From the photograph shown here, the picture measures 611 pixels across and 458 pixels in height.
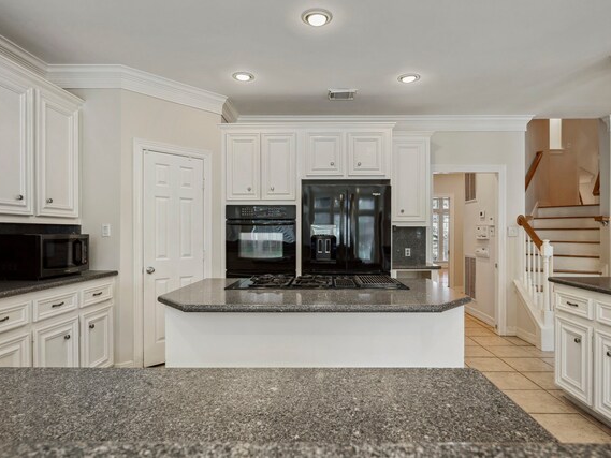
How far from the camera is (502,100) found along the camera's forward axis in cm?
374

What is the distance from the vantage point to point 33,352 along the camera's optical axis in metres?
2.17

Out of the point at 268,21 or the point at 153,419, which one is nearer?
the point at 153,419

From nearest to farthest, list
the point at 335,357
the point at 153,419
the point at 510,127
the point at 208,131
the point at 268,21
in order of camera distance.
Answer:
the point at 153,419
the point at 335,357
the point at 268,21
the point at 208,131
the point at 510,127

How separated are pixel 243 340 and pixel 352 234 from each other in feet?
6.57

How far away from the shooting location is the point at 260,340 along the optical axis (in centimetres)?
182

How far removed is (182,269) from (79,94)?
5.93 ft

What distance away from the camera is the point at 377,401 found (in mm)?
693

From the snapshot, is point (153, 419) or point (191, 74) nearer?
point (153, 419)

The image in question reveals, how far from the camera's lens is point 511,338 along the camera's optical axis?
13.6 ft

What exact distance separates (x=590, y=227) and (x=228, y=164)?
482 cm

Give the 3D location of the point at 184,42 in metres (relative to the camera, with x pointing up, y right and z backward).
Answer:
(1.39, -0.90, -2.56)

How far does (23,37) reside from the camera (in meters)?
2.51

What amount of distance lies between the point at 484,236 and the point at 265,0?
407cm

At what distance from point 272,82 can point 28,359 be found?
2.84m

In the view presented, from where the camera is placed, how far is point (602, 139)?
4457mm

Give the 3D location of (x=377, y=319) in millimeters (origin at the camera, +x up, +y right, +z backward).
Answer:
(-476, 379, -1828)

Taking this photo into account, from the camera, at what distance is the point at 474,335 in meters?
4.25

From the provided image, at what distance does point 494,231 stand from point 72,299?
4.58m

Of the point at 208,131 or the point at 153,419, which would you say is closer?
the point at 153,419

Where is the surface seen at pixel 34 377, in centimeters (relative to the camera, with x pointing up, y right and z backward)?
(-35, -63, -80)

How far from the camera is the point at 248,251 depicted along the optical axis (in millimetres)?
3648

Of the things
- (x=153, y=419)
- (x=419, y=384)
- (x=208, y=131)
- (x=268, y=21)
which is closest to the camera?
(x=153, y=419)
